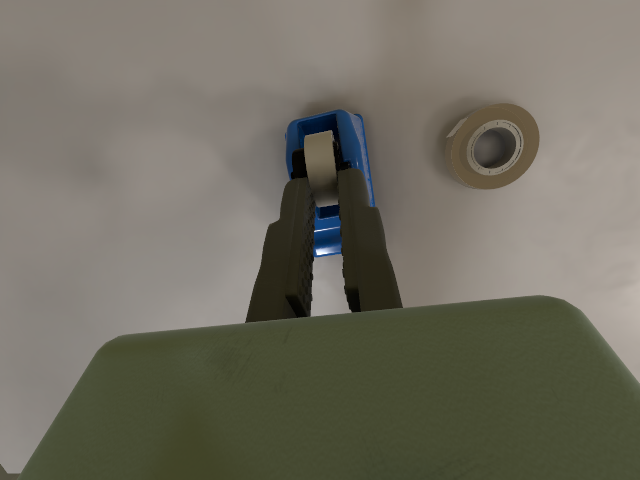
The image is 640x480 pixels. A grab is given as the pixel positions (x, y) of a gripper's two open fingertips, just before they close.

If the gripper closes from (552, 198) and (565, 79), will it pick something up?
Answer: No

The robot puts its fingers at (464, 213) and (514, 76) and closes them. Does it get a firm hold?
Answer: Yes

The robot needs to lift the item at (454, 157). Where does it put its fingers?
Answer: [[482, 204], [490, 89]]

